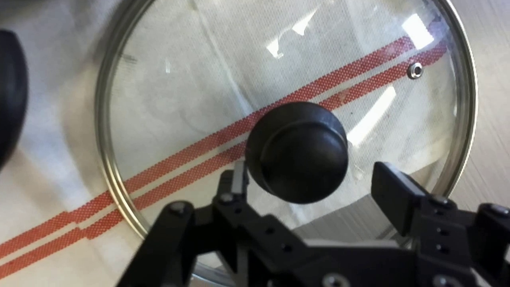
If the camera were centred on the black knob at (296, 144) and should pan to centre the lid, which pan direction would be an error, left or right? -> right
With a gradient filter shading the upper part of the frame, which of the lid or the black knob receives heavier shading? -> the lid
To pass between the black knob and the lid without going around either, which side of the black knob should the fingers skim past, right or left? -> left
